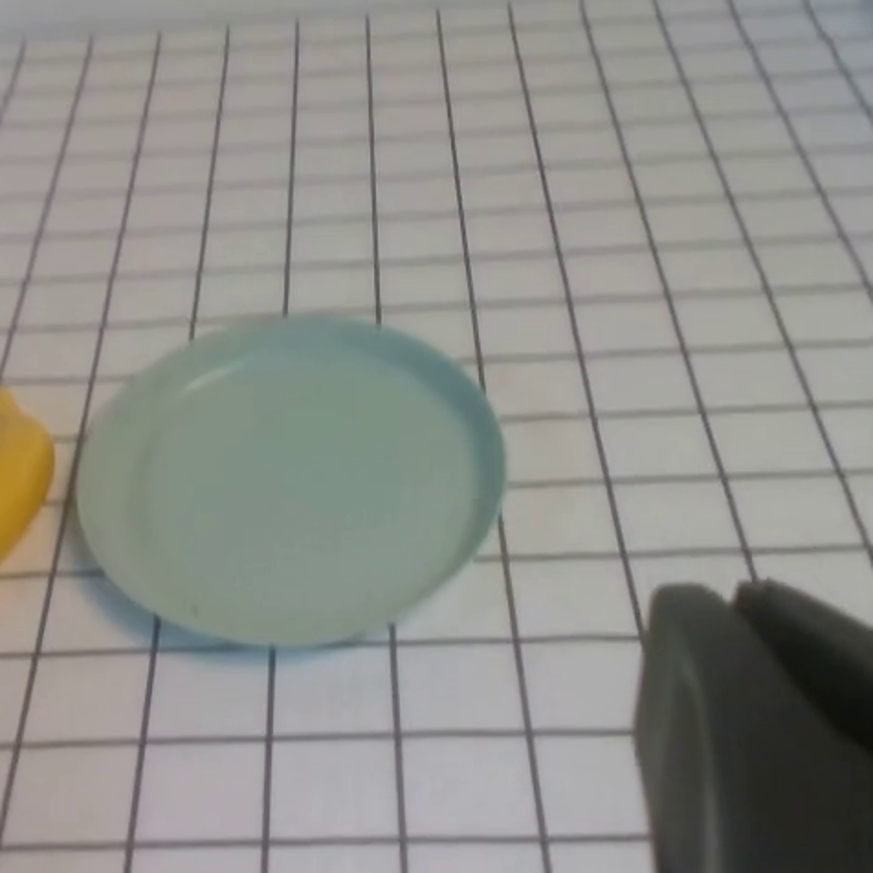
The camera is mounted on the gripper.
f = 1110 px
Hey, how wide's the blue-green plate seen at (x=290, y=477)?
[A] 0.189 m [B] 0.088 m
[A] 0.189 m
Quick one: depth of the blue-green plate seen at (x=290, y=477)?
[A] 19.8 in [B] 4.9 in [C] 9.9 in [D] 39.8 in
[A] 19.8 in
